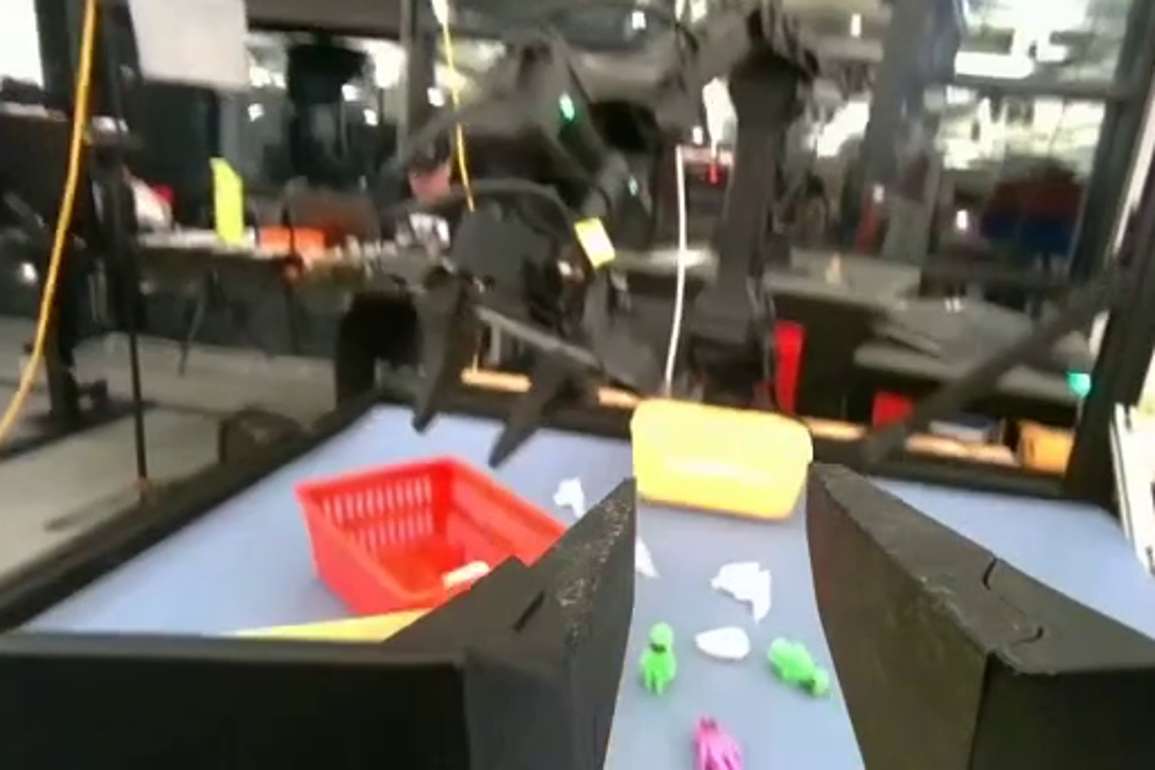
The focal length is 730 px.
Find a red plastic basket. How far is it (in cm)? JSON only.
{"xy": [419, 518], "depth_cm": 51.2}
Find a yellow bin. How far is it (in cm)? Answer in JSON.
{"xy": [719, 458], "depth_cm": 65.9}
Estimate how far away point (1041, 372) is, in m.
1.009
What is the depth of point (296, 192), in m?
2.369
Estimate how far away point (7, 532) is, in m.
1.949
